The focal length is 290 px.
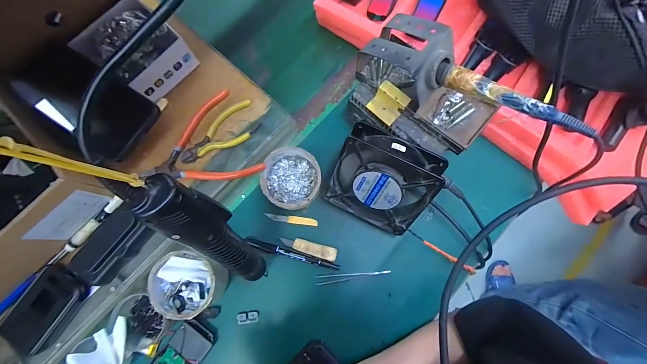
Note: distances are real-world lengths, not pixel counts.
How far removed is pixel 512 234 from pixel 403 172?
1.088 meters

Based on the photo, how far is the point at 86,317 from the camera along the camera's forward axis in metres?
0.351

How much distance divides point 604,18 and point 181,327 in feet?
2.001

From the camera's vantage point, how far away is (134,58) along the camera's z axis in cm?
36.8

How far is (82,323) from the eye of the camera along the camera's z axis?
35.0 centimetres

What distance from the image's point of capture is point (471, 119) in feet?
1.141

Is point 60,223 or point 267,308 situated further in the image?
point 267,308

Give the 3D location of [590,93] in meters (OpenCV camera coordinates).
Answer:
(0.348, -0.115, 0.378)

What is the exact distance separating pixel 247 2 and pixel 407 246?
0.495 metres

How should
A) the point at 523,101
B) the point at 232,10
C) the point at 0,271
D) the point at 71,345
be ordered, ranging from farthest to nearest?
the point at 232,10, the point at 71,345, the point at 0,271, the point at 523,101

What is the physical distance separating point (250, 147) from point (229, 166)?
38mm

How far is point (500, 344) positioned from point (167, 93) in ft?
1.628

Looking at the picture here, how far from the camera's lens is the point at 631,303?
64.4 cm

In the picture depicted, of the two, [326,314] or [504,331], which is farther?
[326,314]

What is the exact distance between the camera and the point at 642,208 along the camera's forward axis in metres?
1.083

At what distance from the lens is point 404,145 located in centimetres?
33.7

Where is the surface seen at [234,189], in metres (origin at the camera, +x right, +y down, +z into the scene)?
(-0.131, 0.011, 0.430)

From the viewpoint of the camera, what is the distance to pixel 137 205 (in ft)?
0.666

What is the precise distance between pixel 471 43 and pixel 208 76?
0.383m

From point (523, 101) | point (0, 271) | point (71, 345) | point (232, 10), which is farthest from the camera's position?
point (232, 10)

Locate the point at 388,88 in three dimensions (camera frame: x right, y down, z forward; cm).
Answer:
(7.7, -11.1, 34.6)

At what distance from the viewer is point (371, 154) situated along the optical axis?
358 millimetres

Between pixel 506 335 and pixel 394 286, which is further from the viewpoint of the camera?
pixel 394 286
